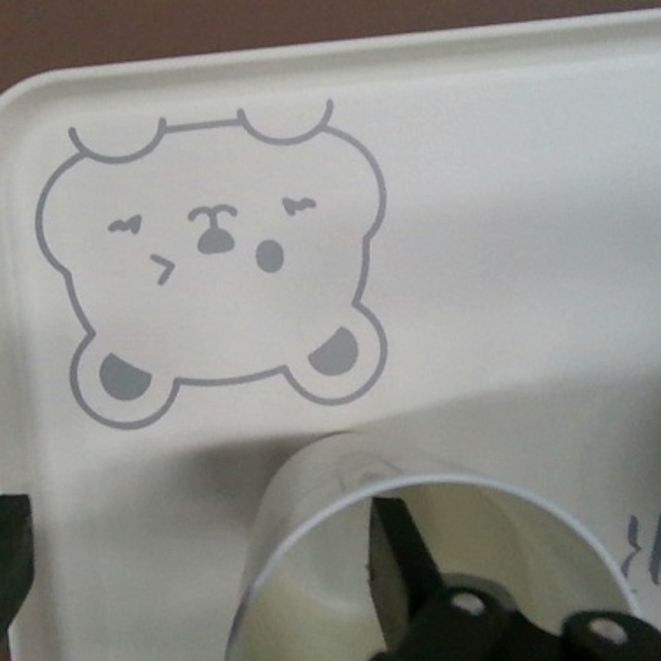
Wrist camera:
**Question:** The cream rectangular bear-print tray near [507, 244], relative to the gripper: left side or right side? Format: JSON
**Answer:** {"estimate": "right"}

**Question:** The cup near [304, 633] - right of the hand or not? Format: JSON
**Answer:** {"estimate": true}

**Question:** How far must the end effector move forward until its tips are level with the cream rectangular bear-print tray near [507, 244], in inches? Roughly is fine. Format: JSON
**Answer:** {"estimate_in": 2}

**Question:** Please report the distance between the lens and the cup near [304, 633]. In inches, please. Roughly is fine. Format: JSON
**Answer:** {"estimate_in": 8}

